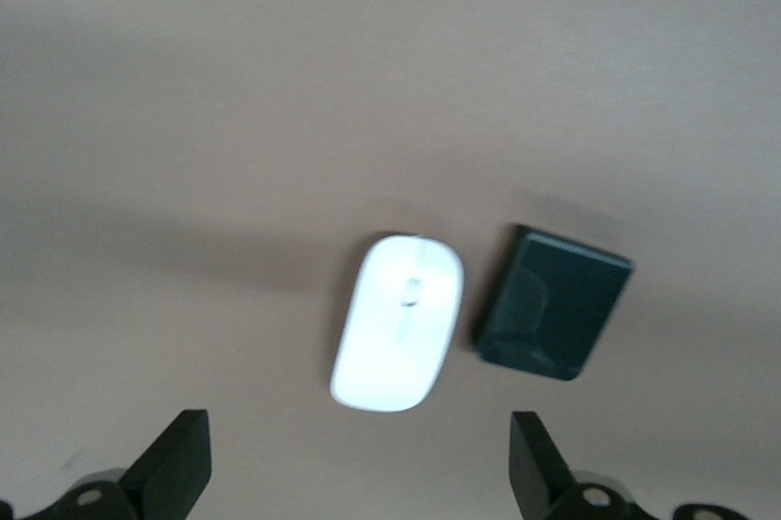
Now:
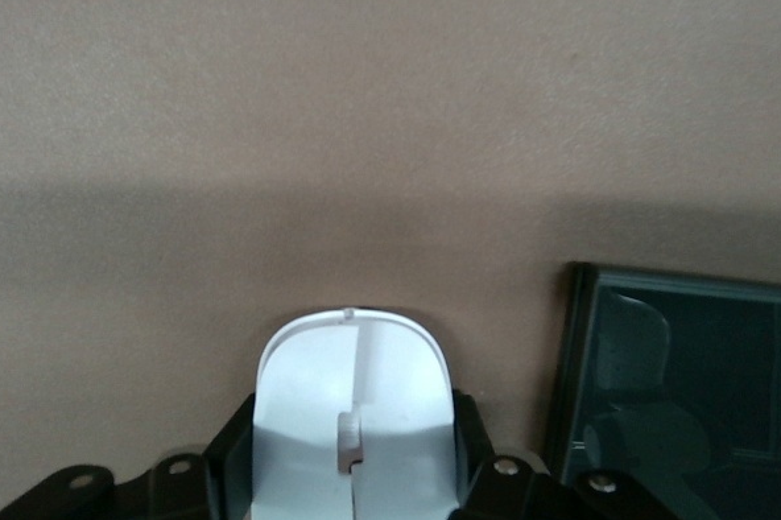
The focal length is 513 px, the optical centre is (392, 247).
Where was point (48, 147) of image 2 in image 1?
[263, 110]
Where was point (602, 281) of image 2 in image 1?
[530, 236]
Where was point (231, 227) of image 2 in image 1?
[353, 173]
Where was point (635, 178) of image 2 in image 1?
[558, 188]
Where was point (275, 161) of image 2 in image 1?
[384, 143]
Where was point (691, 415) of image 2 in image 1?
[555, 306]
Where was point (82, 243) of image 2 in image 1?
[270, 166]
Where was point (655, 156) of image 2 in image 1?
[571, 179]
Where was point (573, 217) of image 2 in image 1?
[524, 201]
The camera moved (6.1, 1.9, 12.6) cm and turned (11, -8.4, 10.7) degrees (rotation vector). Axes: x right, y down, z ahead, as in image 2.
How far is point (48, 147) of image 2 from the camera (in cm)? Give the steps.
In image 1: (263, 110)
Lens distortion: small
Without the rotation = (263, 110) rotated by (-11, 8.4, -10.7) degrees = (330, 231)
Shift in x = 330 - 48 = 282 px
Pixels from centre = 330 - 392 = -62 px
Depth = (focal length · move right - pixels from centre · move ahead) / shift = (513 · 6.1 - (-62) · 12.6) / 282 = (3129.3 - (-781.2)) / 282 = 3910.5 / 282 = 13.9 cm
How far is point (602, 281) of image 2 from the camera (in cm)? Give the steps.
In image 1: (530, 236)
Lens distortion: small
Without the rotation = (530, 236) rotated by (-11, 8.4, -10.7) degrees = (621, 302)
Shift in y = 302 - 281 = 21 px
Pixels from centre = 302 - 247 = 55 px
Depth = (focal length · move down - pixels from centre · move ahead) / shift = (513 · 1.9 - 55 · 12.6) / 21 = (974.7 - 693) / 21 = 281.7 / 21 = 13.4 cm
